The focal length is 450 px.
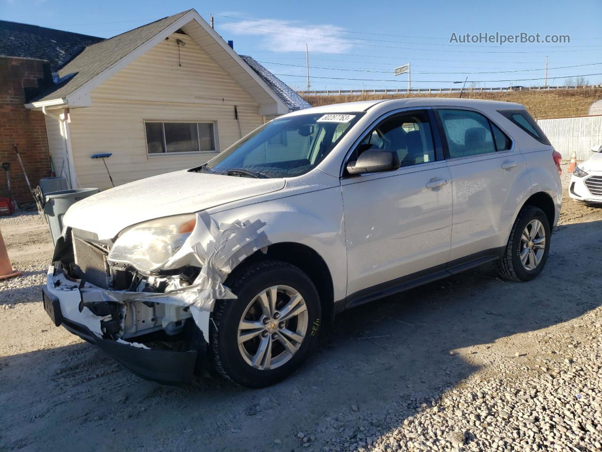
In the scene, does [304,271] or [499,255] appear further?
[499,255]

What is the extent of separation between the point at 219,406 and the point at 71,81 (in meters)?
10.9

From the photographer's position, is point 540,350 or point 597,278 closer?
point 540,350

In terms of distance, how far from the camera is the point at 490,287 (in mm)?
4996

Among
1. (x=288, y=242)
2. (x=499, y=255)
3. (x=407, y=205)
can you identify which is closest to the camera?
(x=288, y=242)

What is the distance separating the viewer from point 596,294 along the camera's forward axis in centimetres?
462

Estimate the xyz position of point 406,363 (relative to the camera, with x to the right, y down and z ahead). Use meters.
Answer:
(0.79, 1.03, 3.40)

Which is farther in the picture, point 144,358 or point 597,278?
point 597,278

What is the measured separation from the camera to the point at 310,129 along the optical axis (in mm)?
3879

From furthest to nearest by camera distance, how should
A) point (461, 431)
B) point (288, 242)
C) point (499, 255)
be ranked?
point (499, 255) → point (288, 242) → point (461, 431)

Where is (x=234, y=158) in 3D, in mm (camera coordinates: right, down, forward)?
(-600, -604, 4098)

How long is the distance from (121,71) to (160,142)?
2.12 metres

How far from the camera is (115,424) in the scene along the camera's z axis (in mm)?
2789

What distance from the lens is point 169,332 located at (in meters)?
2.85

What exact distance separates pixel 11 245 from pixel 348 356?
6.82 meters

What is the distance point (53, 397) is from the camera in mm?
3123

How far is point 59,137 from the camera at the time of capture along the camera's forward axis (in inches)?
456

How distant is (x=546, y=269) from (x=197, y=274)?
455cm

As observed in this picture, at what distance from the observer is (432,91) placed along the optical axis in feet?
172

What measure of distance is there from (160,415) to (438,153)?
9.99 feet

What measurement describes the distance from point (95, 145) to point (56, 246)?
29.1 feet

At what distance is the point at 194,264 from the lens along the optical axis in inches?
106

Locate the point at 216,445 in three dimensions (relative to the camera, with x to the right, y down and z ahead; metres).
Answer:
(-0.48, 1.24, 2.57)
